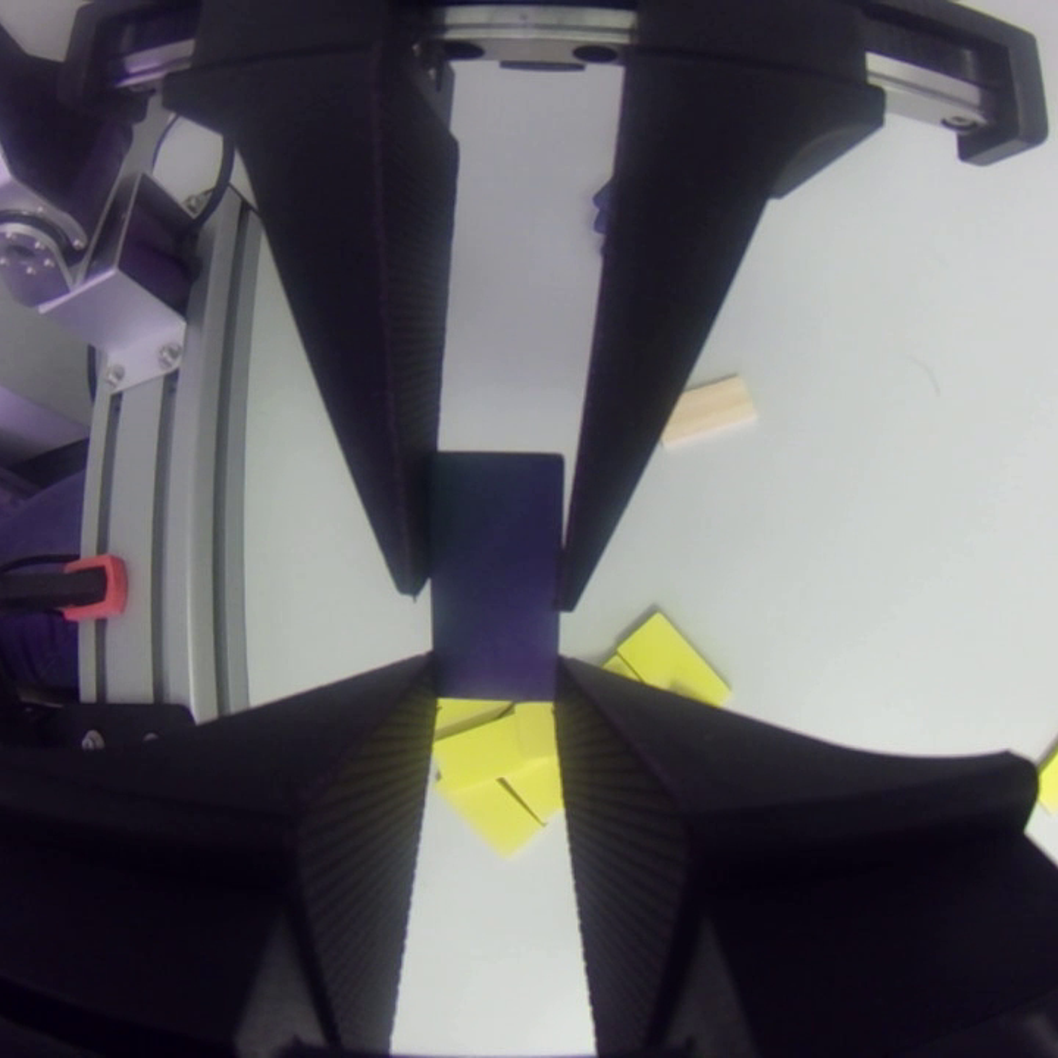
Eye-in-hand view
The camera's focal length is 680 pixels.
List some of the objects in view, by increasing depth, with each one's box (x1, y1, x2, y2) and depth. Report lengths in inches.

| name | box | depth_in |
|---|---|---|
| yellow block | [504, 760, 563, 824] | 9.2 |
| yellow block | [438, 782, 542, 858] | 9.3 |
| yellow block | [617, 611, 730, 705] | 9.4 |
| yellow block | [435, 717, 525, 789] | 9.4 |
| yellow block | [435, 698, 511, 739] | 9.9 |

